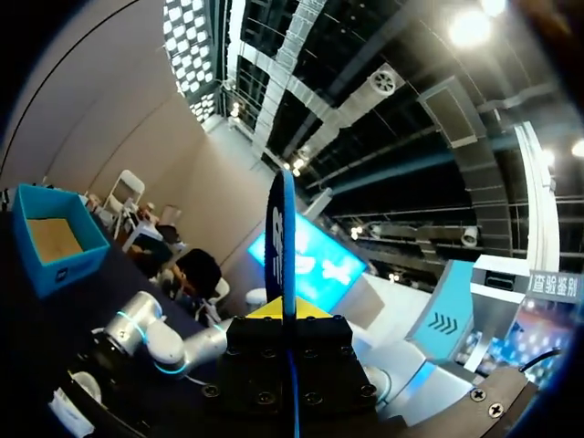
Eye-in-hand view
**How far is pixel (255, 208) from me, looking through this camera, in cm? Answer in JSON.**
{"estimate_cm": 223}

**Which one is closer up, pixel (178, 156) or pixel (359, 170)? Answer in JSON.**
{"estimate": "pixel (178, 156)"}

**Depth estimate for pixel (334, 243), please. I need it in cm. Answer in JSON.**
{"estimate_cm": 180}

**Depth estimate for pixel (406, 92), please. I need it in cm. Answer in JSON.**
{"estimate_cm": 323}

**As seen in the photo, which lies farther from the camera: pixel (429, 99) or pixel (413, 227)? Answer in JSON.**
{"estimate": "pixel (413, 227)"}

